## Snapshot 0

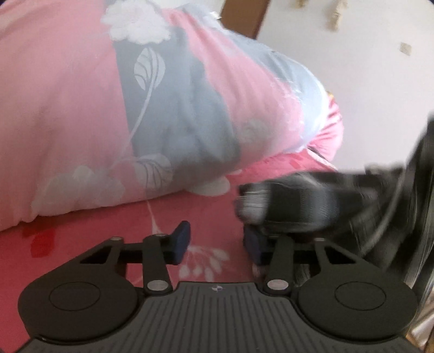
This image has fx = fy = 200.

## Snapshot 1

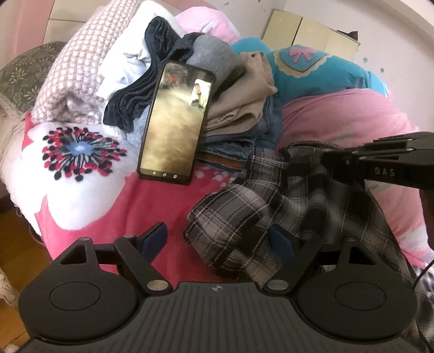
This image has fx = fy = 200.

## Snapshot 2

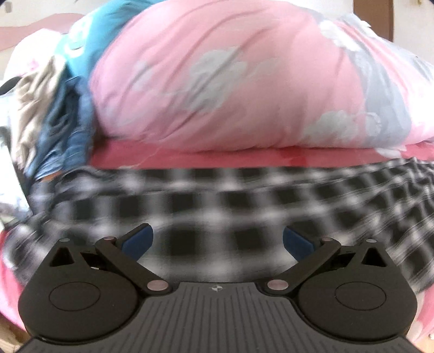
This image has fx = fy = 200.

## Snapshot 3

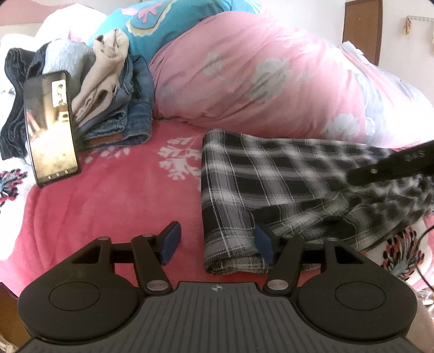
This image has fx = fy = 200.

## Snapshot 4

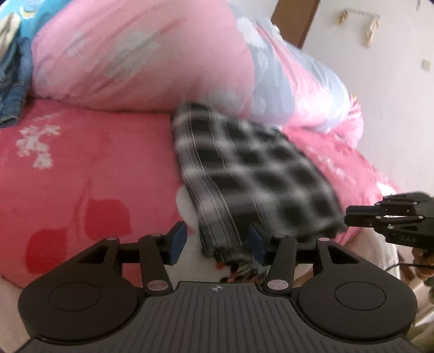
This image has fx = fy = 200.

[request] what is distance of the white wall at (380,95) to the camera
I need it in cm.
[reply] Approx. 113.5 centimetres
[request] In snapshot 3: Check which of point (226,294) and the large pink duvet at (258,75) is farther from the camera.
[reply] The large pink duvet at (258,75)
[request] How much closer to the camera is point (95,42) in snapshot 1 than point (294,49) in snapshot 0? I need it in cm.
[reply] 121.1 centimetres
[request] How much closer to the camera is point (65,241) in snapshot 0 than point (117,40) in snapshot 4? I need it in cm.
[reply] 8.3 centimetres
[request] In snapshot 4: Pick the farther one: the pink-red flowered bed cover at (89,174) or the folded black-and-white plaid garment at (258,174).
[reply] The folded black-and-white plaid garment
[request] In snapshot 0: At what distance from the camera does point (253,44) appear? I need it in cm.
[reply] Approx. 43.2 centimetres
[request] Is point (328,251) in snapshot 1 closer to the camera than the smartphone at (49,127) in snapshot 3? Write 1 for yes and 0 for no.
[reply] 1
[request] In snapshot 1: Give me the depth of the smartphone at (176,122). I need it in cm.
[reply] Approx. 25.2 centimetres
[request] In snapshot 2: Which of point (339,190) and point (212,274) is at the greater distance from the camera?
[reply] Point (339,190)
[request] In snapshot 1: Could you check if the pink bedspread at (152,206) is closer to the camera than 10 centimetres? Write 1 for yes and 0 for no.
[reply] 0
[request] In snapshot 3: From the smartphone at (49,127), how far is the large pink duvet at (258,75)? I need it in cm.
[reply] Approx. 35.0 centimetres
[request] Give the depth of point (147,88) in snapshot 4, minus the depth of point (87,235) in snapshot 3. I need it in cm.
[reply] 16.6 centimetres
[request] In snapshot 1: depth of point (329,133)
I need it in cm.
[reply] Approx. 32.9 centimetres
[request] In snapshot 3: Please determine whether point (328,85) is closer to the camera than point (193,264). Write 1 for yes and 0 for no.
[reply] 0
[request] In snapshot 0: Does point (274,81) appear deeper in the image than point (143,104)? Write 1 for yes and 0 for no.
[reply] 1
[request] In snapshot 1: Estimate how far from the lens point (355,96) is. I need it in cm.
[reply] Approx. 29.9 centimetres
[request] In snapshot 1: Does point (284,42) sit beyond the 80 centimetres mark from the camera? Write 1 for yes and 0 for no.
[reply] 1
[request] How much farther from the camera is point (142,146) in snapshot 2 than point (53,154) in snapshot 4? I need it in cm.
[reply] 17.4 centimetres
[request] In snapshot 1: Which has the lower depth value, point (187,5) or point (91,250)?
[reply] Point (91,250)
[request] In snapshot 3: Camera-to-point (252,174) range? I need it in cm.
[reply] Approx. 24.8 centimetres
